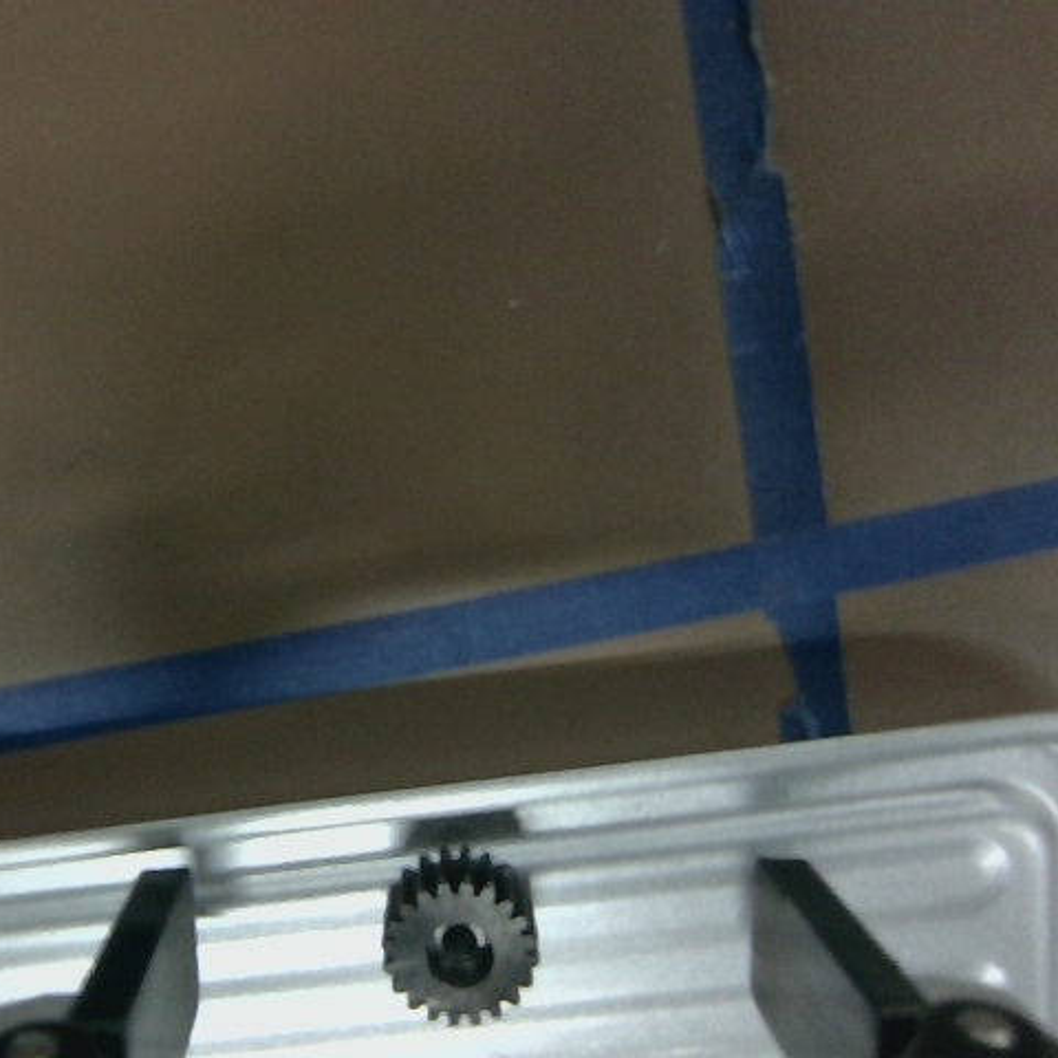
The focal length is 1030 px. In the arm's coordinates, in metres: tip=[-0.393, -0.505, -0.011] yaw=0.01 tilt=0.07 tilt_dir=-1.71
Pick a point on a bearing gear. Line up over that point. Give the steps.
Bearing gear: pixel (459, 924)
Going straight down, the gripper lands at: (467, 898)
Gap right in the picture ≈ -0.002 m
Gap up in the picture ≈ 0.004 m
Picture right, in the arm's axes = (cos(yaw), sin(yaw)) = (cos(0.01), sin(0.01)) = (1.000, 0.010)
Picture up, in the arm's axes = (-sin(yaw), cos(yaw)) = (-0.010, 1.000)
Move = gap right × picture right + gap up × picture up = -0.002 × (1.000, 0.010) + 0.004 × (-0.010, 1.000) = (-0.002, 0.004) m
Target = tip + move = (-0.393, -0.505) + (-0.002, 0.004) = (-0.395, -0.501) m
Length of the move = √((-0.002)² + 0.004²) = 0.004 m
Lined up already (within 0.02 m)? 0.004 < 0.02, so yes
